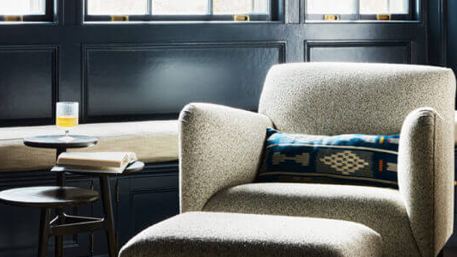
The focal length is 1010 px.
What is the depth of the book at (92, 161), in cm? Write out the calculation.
Endpoints: (57, 160), (137, 162)
Actual size ~ 28.3 cm
Size in the image = sqrt((137 - 57)**2 + (162 - 160)**2) = 80 px
Depth = focal length * actual size / size in the image = 1010 * 28.3 / 80 = 357.3 cm
